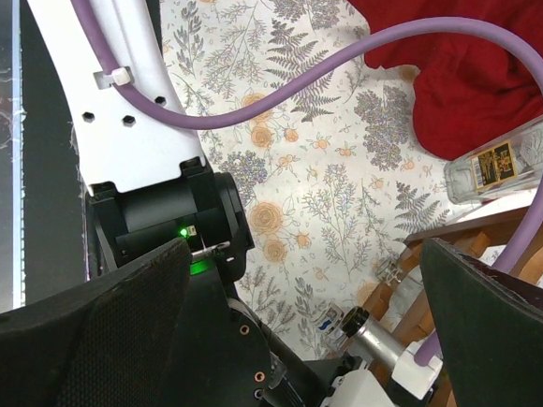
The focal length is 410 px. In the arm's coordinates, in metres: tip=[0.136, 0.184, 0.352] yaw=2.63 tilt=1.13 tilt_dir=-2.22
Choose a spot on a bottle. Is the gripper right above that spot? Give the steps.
Bottle: at (499, 169)
Spot straight below the gripper: (231, 280)
Error right in the image: about 0.301 m
Error up in the image: about 0.126 m
Image right, in the arm's axes = (cos(yaw), sin(yaw)) = (cos(2.63), sin(2.63)) = (-0.872, 0.490)
Image up, in the arm's axes = (-sin(yaw), cos(yaw)) = (-0.490, -0.872)
Move = error right * image right + error up * image up = 0.301 * (-0.872, 0.490) + 0.126 * (-0.490, -0.872) = (-0.324, 0.038) m
New position = tip + move = (0.136, 0.184) + (-0.324, 0.038) = (-0.188, 0.222) m
Distance to move = sqrt((-0.324)^2 + 0.038^2) = 0.326 m
Lined up (within 0.02 m)? 0.326 >= 0.02, so no
